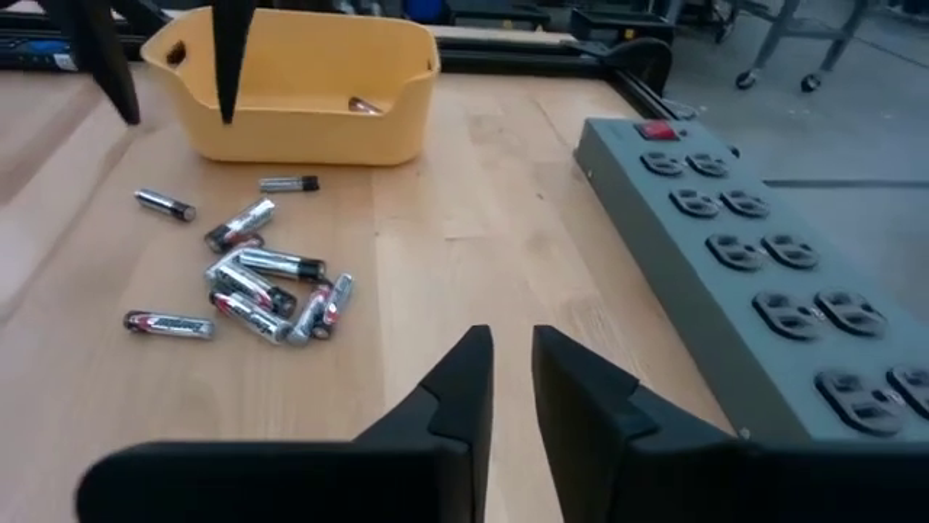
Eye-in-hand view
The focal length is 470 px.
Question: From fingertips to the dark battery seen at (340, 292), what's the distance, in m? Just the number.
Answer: 0.176

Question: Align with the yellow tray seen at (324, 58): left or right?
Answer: left

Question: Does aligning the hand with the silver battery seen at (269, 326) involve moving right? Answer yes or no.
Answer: no

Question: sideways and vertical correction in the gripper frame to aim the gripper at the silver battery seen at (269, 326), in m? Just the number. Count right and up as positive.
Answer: -0.113, -0.058

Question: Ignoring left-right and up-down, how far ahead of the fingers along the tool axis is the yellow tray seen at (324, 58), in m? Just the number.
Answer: 0.370

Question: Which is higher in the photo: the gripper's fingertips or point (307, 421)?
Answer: the gripper's fingertips

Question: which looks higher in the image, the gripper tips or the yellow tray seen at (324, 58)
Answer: the yellow tray seen at (324, 58)

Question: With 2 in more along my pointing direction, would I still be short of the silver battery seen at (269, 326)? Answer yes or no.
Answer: yes

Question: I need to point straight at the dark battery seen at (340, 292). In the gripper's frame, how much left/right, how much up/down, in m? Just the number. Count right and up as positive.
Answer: -0.083, -0.052

